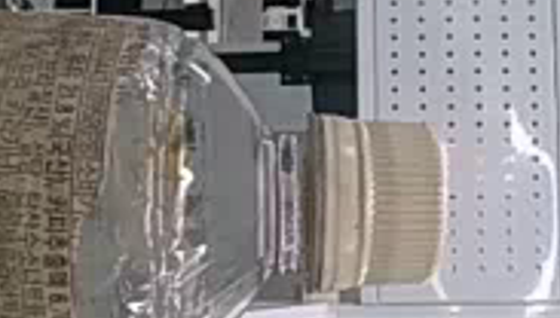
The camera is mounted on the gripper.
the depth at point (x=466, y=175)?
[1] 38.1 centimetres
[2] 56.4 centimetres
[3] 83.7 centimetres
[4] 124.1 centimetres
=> 2
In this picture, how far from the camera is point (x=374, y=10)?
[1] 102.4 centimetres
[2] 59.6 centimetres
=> 2
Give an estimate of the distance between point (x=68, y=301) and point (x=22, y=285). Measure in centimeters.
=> 0.7 centimetres
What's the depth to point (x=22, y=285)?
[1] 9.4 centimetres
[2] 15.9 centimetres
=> 1
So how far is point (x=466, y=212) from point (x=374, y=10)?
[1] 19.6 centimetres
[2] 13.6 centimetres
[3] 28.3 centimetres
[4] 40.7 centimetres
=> 1
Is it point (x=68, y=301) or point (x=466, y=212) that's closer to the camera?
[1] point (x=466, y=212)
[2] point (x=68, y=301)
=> 2
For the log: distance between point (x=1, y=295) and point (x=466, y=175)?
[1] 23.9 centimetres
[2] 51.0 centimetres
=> 2
